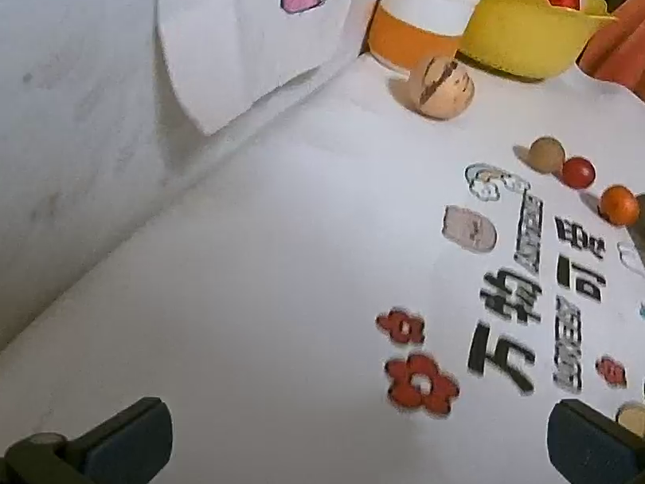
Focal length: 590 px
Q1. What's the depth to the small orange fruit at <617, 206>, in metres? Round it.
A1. Estimated at 0.38 m.

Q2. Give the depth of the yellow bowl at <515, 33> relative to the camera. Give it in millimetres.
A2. Estimated at 512 mm.

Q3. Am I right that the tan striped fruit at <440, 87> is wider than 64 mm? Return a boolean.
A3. False

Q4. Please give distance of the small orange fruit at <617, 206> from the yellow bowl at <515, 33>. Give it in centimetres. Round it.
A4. They're about 22 cm apart.

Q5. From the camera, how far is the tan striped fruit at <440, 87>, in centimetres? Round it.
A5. About 40 cm.

